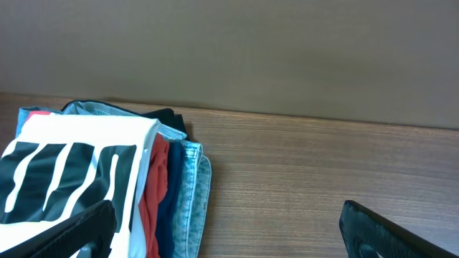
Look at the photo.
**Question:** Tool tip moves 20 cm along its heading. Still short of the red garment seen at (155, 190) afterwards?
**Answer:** No.

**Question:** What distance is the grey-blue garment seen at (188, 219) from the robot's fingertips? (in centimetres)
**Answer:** approx 22.0 cm

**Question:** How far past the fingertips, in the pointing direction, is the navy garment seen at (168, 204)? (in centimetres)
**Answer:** About 14.1 cm, forward only.

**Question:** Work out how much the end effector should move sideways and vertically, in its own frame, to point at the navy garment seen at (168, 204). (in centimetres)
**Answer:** The alignment correction needed for the navy garment seen at (168, 204) in the gripper's frame is 7.4 cm to the left and 13.3 cm down.

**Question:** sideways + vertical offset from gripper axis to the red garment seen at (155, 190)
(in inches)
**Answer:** The sideways and vertical offset from the gripper's axis to the red garment seen at (155, 190) is 3.3 in to the left and 4.1 in down.

